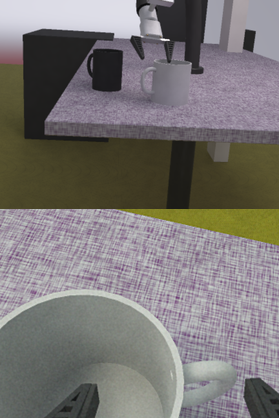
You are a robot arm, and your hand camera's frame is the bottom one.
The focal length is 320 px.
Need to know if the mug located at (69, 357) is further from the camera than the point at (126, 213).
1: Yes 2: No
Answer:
2: No
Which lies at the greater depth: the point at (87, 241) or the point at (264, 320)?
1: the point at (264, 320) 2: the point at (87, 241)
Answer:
2: the point at (87, 241)
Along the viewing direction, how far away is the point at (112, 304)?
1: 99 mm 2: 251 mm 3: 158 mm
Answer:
3: 158 mm
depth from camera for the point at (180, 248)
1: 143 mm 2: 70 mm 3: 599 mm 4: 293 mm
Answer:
4: 293 mm
